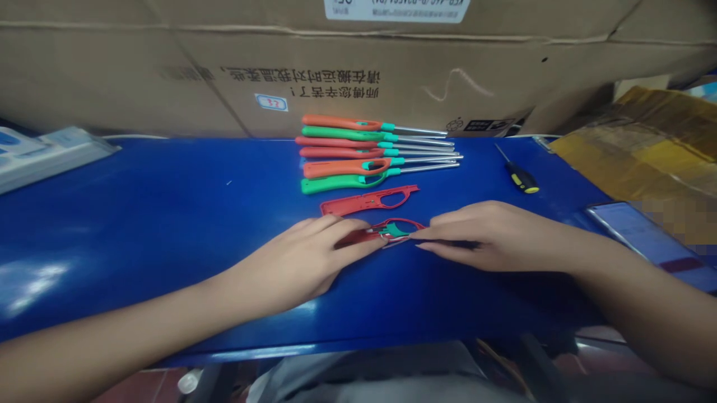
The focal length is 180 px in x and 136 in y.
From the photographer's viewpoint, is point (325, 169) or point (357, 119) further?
point (357, 119)

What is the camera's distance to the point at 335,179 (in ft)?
0.875

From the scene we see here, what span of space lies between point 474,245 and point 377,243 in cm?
9.6

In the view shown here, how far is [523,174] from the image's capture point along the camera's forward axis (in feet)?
0.957

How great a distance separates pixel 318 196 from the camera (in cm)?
27.1

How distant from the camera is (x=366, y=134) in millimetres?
295

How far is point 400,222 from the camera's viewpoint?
242 millimetres

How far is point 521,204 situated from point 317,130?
1.143 ft

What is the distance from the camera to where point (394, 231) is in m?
0.227

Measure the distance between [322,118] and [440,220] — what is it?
0.861 feet

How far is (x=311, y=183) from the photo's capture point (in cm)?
26.1

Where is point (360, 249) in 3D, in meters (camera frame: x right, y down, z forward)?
(-0.004, 0.062, 0.176)

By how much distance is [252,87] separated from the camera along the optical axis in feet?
0.841

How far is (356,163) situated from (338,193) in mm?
65

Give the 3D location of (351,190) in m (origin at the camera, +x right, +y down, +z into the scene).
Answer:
(-0.019, -0.021, 0.274)

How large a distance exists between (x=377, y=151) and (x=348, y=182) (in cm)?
8.2

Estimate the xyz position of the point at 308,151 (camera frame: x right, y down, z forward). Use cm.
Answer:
(-8.4, -10.0, 26.9)

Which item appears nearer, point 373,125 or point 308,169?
point 308,169

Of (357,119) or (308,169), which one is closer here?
(308,169)

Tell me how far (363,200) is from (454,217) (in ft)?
0.415

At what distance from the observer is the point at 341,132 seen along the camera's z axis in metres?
0.279
